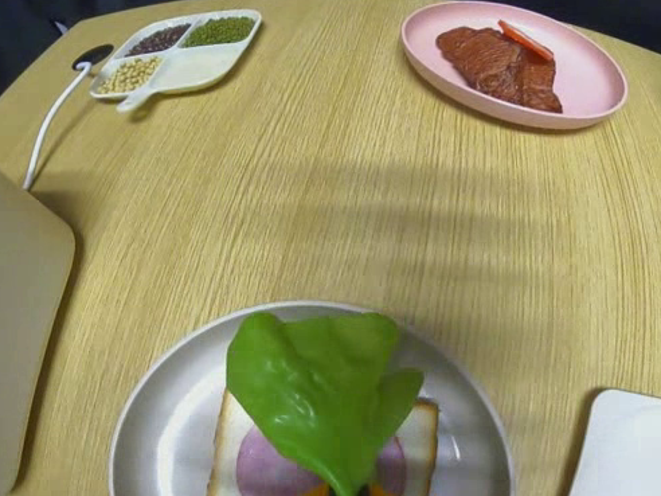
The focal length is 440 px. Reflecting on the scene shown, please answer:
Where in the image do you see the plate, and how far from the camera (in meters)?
[152,445], 0.201 meters

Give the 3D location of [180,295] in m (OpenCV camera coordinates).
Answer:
(-0.095, 0.032, 0.267)

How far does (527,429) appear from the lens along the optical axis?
0.674ft

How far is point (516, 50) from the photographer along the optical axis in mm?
319

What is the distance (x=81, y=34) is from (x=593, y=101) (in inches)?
26.72

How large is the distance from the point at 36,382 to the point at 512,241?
0.329 metres

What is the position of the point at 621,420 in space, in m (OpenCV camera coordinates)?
(0.168, 0.106, 0.194)

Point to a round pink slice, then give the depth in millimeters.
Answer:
[273,475], 179 millimeters

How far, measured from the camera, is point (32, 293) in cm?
23.1

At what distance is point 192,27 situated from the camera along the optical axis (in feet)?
1.383

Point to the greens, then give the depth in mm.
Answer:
[324,391], 138 mm

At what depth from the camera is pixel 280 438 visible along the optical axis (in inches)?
5.15

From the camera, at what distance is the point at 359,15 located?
1.428ft

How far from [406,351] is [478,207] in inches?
5.16

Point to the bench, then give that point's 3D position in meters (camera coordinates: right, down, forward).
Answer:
[354, 203], at (0.015, -0.034, 0.293)

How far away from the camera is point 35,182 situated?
34.4cm

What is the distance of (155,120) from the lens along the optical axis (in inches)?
14.25

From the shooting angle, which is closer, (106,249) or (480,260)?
(480,260)

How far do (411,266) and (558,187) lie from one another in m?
0.136

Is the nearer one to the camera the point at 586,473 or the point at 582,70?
the point at 586,473

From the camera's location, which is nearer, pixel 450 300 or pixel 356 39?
pixel 450 300
